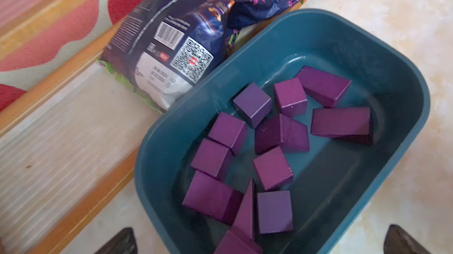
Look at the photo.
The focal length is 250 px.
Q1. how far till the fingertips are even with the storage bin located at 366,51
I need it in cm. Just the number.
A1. 17.8

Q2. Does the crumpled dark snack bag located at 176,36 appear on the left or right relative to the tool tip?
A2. left

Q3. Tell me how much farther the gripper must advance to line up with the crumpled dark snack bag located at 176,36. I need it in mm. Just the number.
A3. 180

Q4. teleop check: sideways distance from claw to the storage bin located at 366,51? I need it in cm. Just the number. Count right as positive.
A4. 11.1

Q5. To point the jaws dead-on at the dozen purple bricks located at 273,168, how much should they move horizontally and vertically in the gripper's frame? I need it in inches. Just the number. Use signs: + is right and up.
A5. (0.6, -2.6)

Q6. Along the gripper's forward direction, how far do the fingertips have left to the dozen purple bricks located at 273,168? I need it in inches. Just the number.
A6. 4.4

